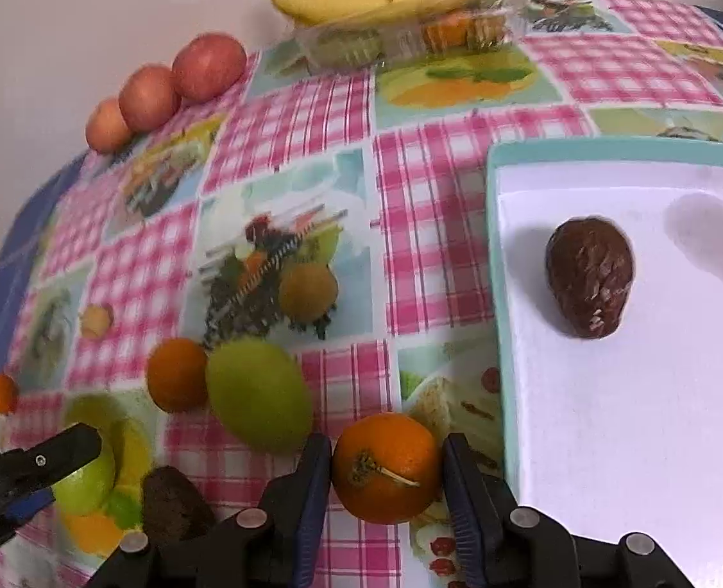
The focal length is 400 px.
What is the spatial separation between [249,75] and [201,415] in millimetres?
342

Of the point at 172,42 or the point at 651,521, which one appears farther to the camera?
the point at 172,42

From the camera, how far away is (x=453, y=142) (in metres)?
0.198

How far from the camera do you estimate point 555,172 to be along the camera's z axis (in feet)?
0.520

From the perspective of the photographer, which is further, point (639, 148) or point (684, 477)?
point (639, 148)

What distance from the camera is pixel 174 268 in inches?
9.15

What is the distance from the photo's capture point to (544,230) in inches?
6.22

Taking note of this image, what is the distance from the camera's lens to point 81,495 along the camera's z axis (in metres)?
0.147

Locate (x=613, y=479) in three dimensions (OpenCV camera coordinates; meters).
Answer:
(0.088, 0.062, 0.105)

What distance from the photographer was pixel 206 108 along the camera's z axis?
0.348 metres

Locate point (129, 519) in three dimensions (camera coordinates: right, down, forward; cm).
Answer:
(-12.9, 11.7, 16.0)

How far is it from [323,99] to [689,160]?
239mm

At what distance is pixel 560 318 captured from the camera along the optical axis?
0.455ft

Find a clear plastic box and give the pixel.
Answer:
[417,34]

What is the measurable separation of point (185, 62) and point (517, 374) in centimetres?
39.2

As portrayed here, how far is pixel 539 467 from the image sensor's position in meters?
0.116

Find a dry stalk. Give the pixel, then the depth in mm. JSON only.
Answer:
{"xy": [388, 468], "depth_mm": 101}

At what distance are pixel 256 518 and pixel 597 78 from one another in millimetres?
286
